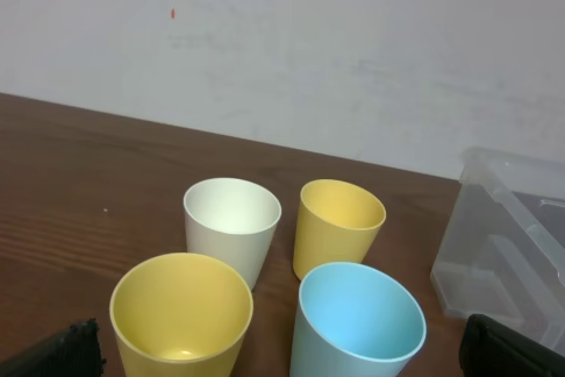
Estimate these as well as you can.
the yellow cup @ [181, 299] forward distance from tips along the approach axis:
12.5 centimetres
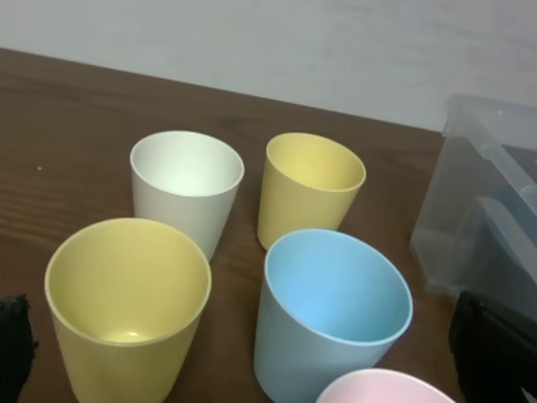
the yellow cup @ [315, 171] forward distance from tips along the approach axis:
24.7 centimetres
